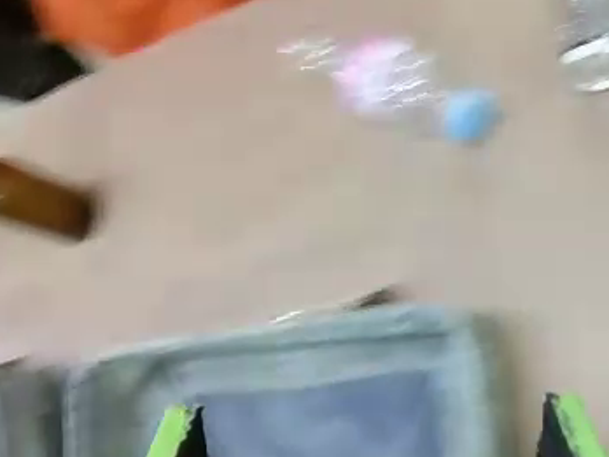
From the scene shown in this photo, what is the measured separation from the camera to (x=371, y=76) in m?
0.409

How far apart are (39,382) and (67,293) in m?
0.101

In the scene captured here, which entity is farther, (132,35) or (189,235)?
(132,35)

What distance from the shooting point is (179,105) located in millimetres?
566

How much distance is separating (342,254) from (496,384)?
0.143 m

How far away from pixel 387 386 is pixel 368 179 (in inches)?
5.82

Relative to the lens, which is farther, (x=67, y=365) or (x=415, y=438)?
(x=67, y=365)

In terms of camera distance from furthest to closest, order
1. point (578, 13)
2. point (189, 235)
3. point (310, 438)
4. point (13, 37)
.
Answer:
point (13, 37) → point (189, 235) → point (310, 438) → point (578, 13)

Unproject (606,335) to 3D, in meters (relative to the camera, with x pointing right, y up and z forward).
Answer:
(0.181, -0.065, 0.347)

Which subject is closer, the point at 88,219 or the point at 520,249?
the point at 520,249

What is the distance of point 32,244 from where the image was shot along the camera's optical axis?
24.63 inches

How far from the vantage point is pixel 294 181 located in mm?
483

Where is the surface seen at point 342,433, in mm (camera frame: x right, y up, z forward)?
(24, -137, 408)

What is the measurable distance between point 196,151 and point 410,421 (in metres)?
0.293

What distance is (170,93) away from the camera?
577 millimetres

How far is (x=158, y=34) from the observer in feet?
2.094

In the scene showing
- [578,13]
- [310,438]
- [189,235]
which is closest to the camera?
[578,13]

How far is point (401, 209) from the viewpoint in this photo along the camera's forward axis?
434 mm

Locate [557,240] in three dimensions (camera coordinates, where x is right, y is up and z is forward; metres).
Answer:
(0.159, -0.008, 0.375)

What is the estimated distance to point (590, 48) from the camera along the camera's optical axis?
340 millimetres

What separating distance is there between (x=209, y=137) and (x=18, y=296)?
27.7 cm

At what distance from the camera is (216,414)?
1.503ft

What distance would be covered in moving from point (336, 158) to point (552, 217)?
16.7 cm
